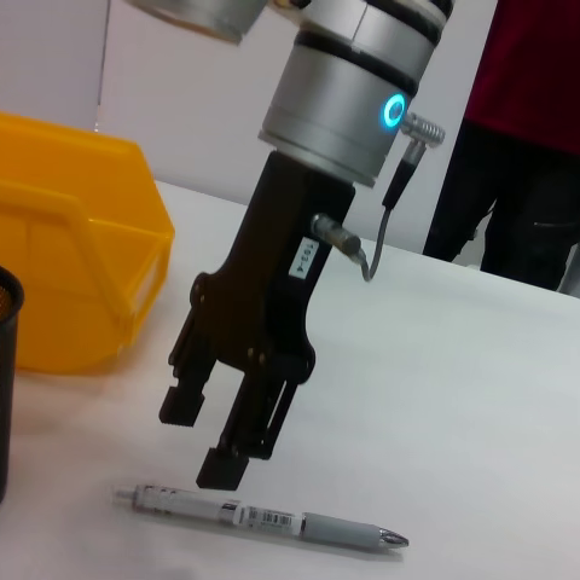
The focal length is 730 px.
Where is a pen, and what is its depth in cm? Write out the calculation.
Pixel: (260, 517)
Opposite edges: (115, 493), (409, 544)
Span in the image = sqrt((409 - 115)**2 + (544 - 493)**2) = 298 px
Real span ~ 15.0 cm
Distance = focal length * real span / span in the image = 730 * 15.0 / 298 = 36.7 cm
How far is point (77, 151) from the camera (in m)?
0.511
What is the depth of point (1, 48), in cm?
82.4
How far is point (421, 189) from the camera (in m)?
0.838
